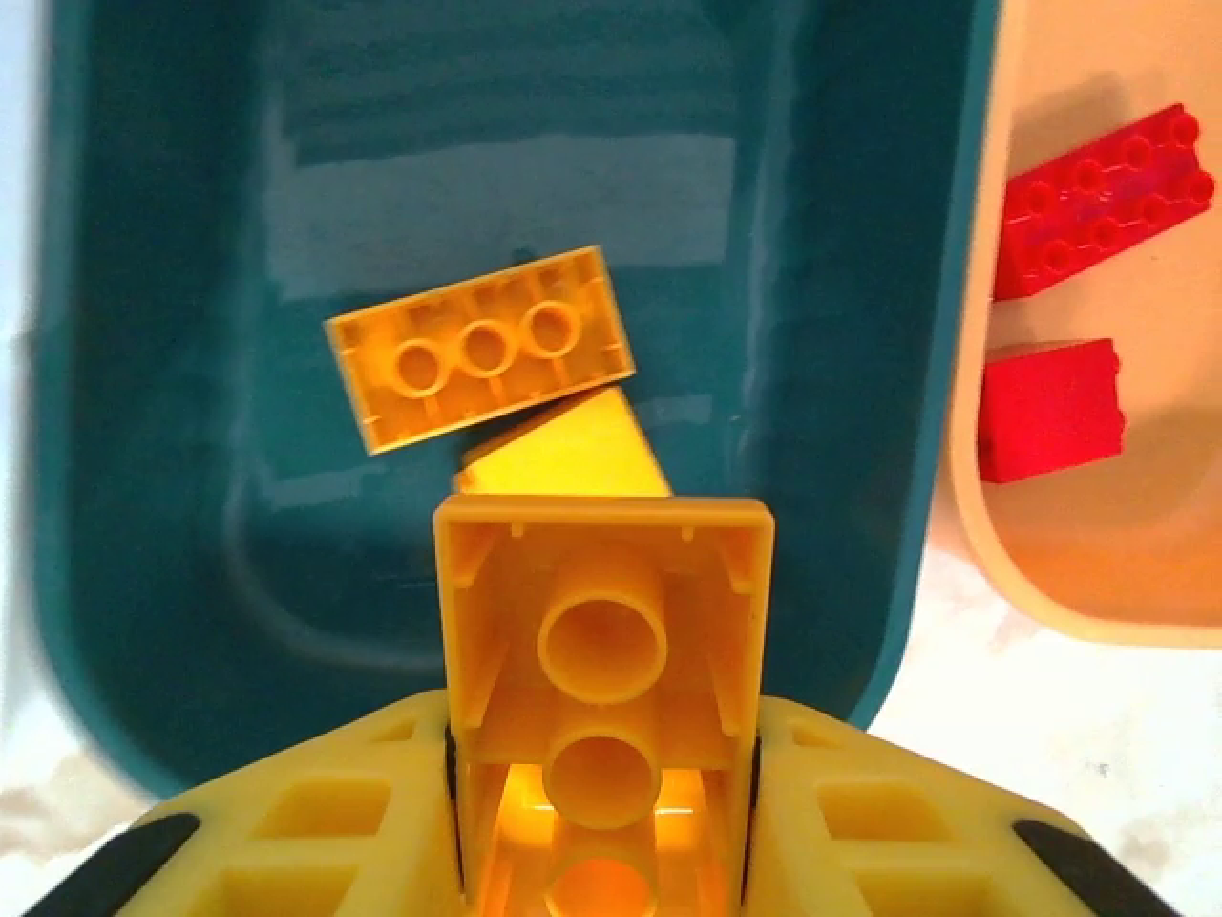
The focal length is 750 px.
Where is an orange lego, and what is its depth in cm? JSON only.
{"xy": [461, 354], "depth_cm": 17.3}
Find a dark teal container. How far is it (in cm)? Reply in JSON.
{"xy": [270, 167], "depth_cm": 18.1}
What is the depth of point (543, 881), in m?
0.089
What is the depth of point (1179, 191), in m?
0.208
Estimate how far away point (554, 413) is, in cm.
17.6
